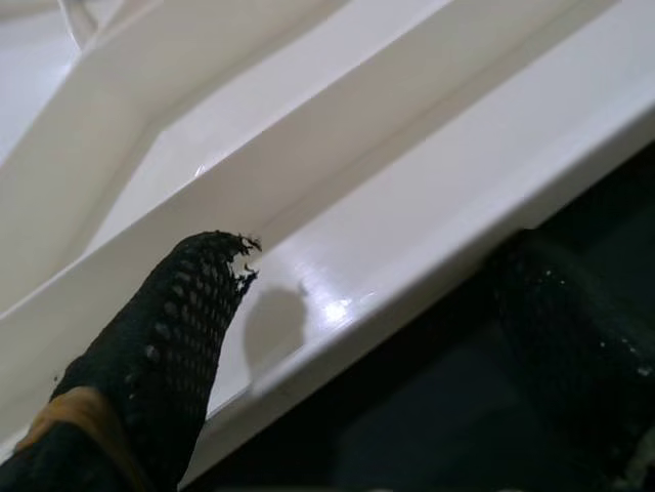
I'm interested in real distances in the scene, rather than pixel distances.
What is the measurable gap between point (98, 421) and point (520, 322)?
2.95 inches

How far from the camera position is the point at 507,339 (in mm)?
91

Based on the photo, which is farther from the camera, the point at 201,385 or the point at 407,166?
the point at 407,166

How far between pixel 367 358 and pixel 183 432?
0.052 meters

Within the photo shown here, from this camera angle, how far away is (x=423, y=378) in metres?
0.102

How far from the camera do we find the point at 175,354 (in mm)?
64

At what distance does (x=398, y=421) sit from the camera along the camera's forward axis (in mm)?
100

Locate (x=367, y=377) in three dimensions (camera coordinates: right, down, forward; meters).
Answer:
(0.010, 0.036, 0.104)

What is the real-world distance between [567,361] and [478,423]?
33mm

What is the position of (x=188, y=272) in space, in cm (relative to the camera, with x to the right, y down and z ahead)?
(-2.5, 0.6, 7.4)

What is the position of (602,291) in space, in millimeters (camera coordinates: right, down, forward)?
(48, 9, 71)

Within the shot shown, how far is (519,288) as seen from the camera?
0.083 m

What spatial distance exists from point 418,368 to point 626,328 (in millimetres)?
51

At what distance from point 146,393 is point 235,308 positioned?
0.131 ft

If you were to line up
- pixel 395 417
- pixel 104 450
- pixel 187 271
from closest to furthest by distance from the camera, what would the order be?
pixel 104 450, pixel 187 271, pixel 395 417

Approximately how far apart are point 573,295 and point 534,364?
0.017 m

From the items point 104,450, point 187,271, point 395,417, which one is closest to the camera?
point 104,450

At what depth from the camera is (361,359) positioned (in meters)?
0.105

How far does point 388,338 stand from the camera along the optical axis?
0.105 meters

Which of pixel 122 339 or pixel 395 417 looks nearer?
pixel 122 339

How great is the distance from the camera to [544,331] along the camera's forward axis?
0.245ft

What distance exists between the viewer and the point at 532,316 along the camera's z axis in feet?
0.256
